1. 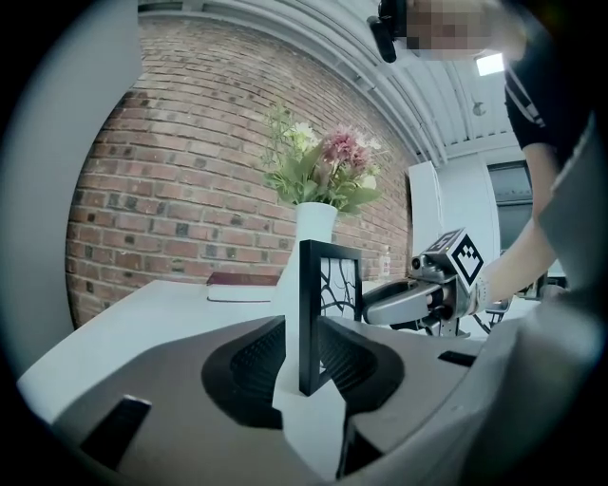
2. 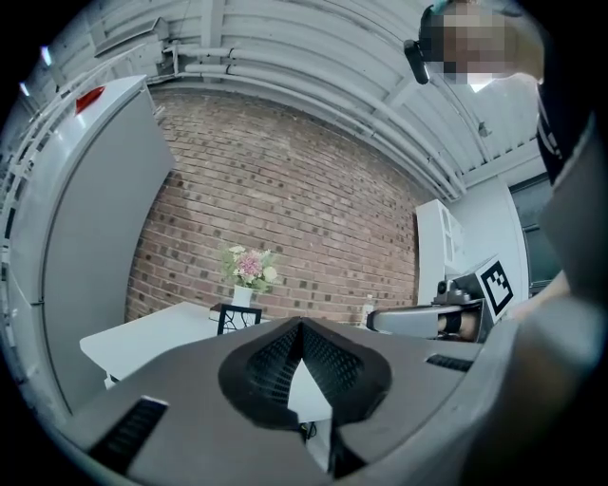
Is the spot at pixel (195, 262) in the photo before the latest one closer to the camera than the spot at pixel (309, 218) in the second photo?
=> yes
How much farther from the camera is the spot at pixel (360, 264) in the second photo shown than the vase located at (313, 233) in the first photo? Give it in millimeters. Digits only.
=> 829
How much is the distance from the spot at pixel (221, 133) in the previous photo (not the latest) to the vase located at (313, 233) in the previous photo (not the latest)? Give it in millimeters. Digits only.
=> 582
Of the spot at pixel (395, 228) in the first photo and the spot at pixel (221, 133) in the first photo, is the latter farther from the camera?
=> no
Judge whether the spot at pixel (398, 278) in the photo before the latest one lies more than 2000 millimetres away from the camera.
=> no
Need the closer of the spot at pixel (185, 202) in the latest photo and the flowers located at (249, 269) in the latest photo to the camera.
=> flowers located at (249, 269) in the latest photo
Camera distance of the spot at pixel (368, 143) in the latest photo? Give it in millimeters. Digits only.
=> 1411
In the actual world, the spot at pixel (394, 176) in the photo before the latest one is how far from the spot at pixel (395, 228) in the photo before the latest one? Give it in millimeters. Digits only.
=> 534
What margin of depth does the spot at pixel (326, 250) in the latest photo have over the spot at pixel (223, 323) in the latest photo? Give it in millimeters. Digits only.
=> 618
